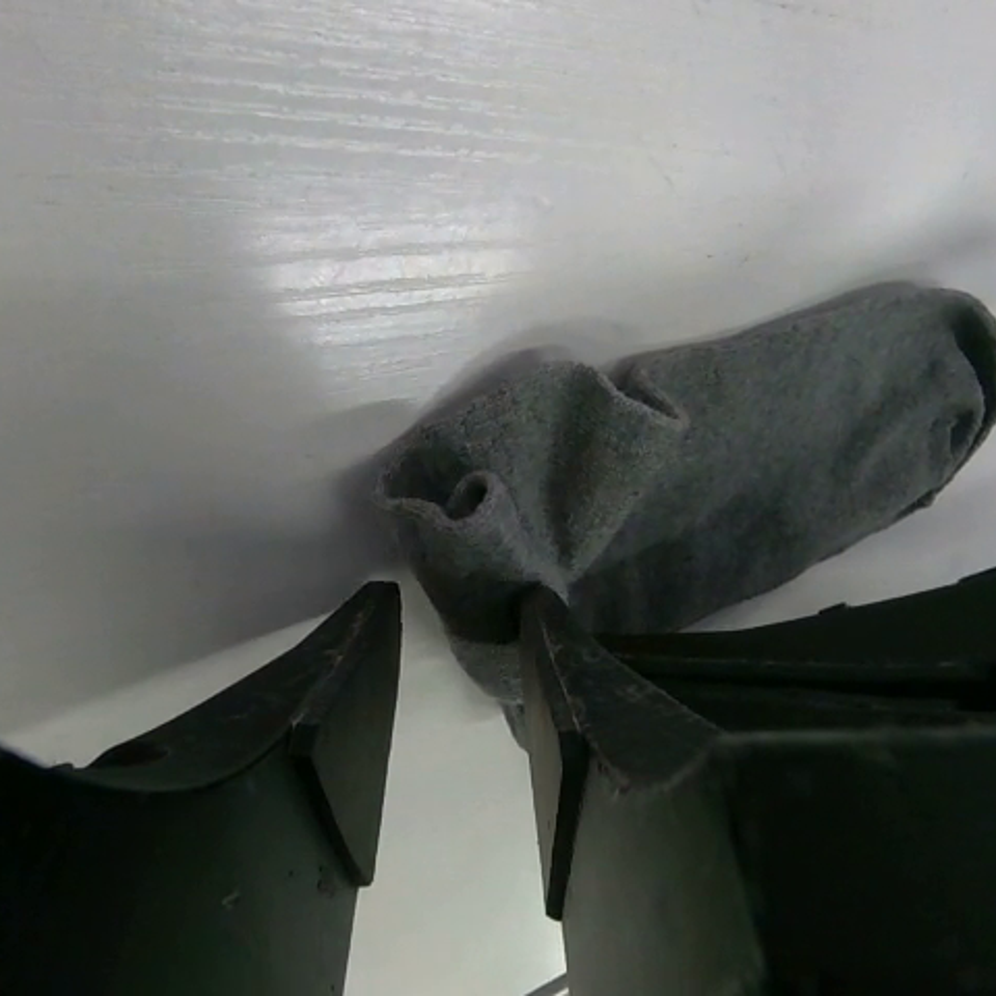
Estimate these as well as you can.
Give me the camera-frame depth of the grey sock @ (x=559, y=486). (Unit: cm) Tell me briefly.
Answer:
Approximately 16.0 centimetres.
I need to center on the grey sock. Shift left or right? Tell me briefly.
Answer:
Right for the grey sock.
